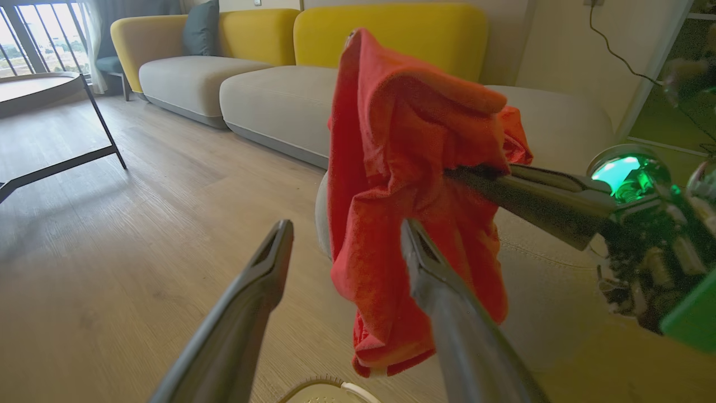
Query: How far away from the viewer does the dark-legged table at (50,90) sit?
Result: 2.7 ft or so.
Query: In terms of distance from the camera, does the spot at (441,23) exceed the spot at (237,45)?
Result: no
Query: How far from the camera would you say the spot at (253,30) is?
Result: 6.1 ft from the camera.
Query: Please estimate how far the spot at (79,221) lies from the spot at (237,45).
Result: It comes to 5.3 ft.
